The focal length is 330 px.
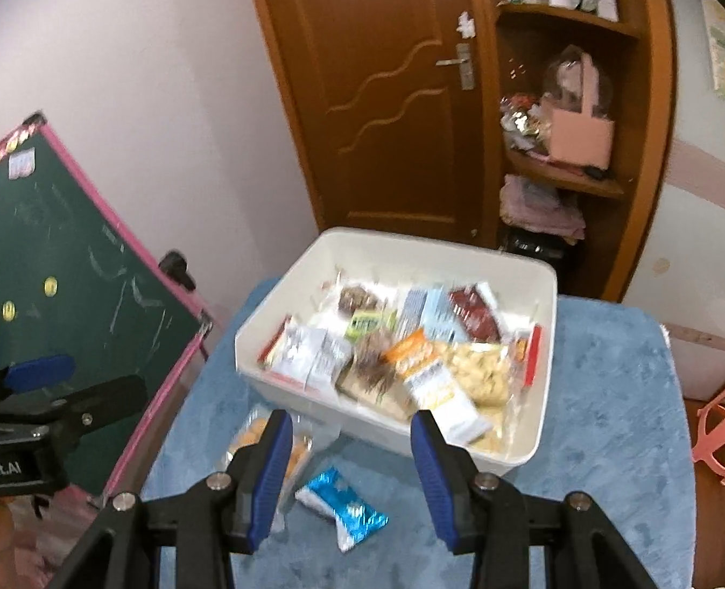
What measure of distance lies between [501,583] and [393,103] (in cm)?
143.6

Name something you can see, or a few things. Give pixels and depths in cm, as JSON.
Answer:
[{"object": "white bin", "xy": [547, 284], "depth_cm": 34.3}, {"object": "blue-covered table", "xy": [614, 392], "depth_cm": 29.6}, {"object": "small blue packet", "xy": [345, 508], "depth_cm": 24.8}]

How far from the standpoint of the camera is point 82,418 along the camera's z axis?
8.4 centimetres

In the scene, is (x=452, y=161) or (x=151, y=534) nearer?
(x=151, y=534)

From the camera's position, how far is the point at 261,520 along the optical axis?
2.58 inches

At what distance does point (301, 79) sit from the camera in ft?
3.982

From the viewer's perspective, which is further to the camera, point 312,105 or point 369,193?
point 369,193

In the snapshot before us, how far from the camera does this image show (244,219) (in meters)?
1.217

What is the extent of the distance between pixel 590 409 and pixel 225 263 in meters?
1.185

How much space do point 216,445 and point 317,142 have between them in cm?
142.0

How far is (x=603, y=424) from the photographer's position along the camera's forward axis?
27.3cm

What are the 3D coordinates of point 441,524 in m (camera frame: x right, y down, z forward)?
(0.021, 0.059, 0.069)

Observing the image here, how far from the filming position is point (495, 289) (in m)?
0.401

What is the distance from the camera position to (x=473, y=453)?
0.216m

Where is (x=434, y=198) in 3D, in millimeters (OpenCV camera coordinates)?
(328, -443, 1450)

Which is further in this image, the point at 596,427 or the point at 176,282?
the point at 176,282

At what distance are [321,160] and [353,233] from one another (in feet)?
3.929

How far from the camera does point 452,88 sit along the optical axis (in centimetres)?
106.3
